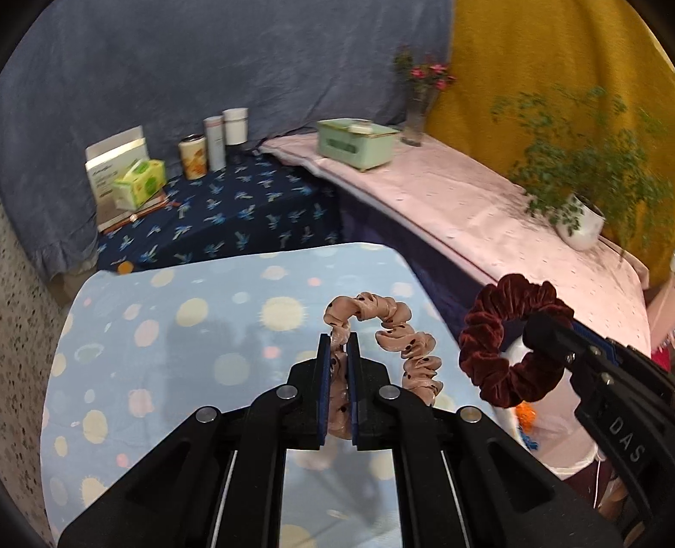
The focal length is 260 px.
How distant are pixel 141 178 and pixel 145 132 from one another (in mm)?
236

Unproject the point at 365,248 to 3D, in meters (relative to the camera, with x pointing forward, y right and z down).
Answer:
(0.490, 0.052, -0.048)

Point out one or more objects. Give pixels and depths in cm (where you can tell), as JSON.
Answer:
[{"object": "pink dotted scrunchie", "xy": [395, 333], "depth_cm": 12.5}, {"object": "red scrunchie", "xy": [509, 337]}, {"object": "light blue spotted cloth", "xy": [187, 337], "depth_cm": 31.2}, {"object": "tissue pack", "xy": [140, 183], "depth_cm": 50.2}]

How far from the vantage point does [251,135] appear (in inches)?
32.55

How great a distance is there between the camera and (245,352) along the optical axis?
31.0 cm

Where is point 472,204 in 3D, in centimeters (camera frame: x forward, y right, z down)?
(61.4, 35.5, -18.3)

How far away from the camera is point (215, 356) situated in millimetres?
300

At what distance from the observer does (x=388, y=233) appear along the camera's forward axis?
2.522 feet

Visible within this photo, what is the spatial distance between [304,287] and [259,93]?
2.456ft

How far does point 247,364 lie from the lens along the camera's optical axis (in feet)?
0.980

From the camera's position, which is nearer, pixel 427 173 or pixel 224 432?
pixel 224 432

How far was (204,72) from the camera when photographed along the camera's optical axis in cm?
55.4

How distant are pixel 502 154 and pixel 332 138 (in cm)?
71.9

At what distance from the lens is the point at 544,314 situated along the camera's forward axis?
10.6cm

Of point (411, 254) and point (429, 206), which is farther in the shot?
point (411, 254)

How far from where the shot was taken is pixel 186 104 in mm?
597

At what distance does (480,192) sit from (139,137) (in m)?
1.069

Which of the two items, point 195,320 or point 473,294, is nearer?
point 195,320
